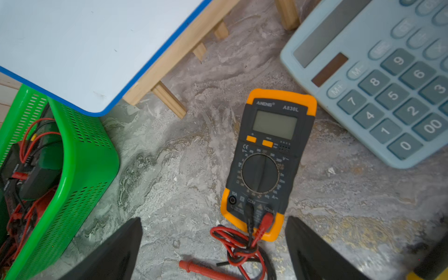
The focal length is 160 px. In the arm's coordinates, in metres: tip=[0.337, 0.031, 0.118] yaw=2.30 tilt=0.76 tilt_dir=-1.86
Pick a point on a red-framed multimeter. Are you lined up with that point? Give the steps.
Red-framed multimeter: pixel (279, 114)
Where the gripper would land if it went straight down: (248, 202)
Error right in the picture ≈ 0.033 m
Error up in the picture ≈ 0.085 m
Picture right, in the arm's axes = (cos(yaw), sin(yaw)) = (cos(2.30), sin(2.30)) = (-0.666, 0.746)
Picture up, in the arm's axes = (-sin(yaw), cos(yaw)) = (-0.746, -0.666)
Move = error right * picture right + error up * picture up = 0.033 * (-0.666, 0.746) + 0.085 * (-0.746, -0.666) = (-0.085, -0.032) m
Goal = tip + move = (0.337, 0.031) + (-0.085, -0.032) = (0.252, -0.001) m
Length of the move = sqrt((-0.085)^2 + (-0.032)^2) = 0.091 m
Lined up (within 0.02 m)? 0.091 >= 0.02, so no
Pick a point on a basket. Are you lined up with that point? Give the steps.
Basket: pixel (91, 156)
Where the gripper would land if it went straight down: (248, 202)
Error right in the picture ≈ -0.239 m
Error up in the picture ≈ 0.045 m
Picture right, in the arm's axes = (cos(yaw), sin(yaw)) = (cos(2.30), sin(2.30)) = (-0.666, 0.746)
Picture up, in the arm's axes = (-sin(yaw), cos(yaw)) = (-0.746, -0.666)
Move = error right * picture right + error up * picture up = -0.239 * (-0.666, 0.746) + 0.045 * (-0.746, -0.666) = (0.126, -0.208) m
Goal = tip + move = (0.337, 0.031) + (0.126, -0.208) = (0.463, -0.177) m
Length of the move = sqrt(0.126^2 + (-0.208)^2) = 0.243 m
Lined up (within 0.02 m)? 0.243 >= 0.02, so no
